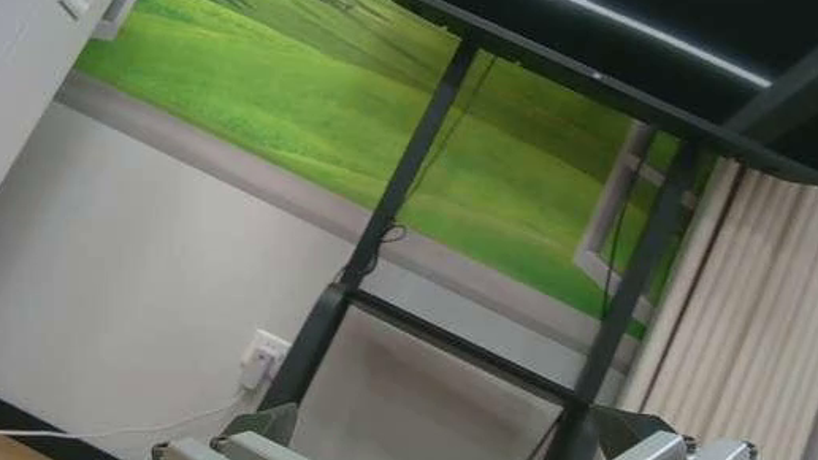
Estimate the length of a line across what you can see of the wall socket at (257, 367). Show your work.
True span ≈ 12.2 cm
Endpoints: (247, 387), (275, 335)
Span in pixels = √((275 − 247)² + (387 − 335)²) = 59 px
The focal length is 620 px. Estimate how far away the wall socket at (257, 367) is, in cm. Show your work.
Distance from the camera = focal length × true span ÷ span in pixels = 620 × 12.2 ÷ 59 = 128.2 cm
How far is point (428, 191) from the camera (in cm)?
138.9
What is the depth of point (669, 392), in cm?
121.2
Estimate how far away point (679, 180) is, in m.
1.272
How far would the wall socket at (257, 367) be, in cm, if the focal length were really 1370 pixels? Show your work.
Distance from the camera = focal length × true span ÷ span in pixels = 1370 × 12.2 ÷ 59 = 283.3 cm
